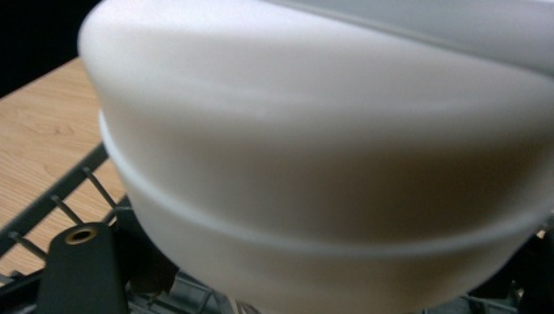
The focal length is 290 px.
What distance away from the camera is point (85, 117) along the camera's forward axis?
1.157 ft

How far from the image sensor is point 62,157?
0.30m

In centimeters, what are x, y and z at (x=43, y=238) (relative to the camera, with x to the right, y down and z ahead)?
(-19.2, 6.8, 23.3)

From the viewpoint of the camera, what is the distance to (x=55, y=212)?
252 mm

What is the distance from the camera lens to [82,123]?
34.3 cm

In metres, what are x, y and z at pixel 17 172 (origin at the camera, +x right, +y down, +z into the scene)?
(-0.265, 0.016, 0.289)

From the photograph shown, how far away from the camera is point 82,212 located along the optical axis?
0.25 meters

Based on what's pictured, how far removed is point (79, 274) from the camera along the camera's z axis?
0.06 metres

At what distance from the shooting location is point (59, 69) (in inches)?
17.38

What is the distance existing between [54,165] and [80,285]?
1.021ft

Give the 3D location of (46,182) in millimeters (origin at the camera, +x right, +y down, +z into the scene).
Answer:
(-226, 25, 277)

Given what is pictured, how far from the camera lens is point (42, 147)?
31.5 cm

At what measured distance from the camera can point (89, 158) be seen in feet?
0.48
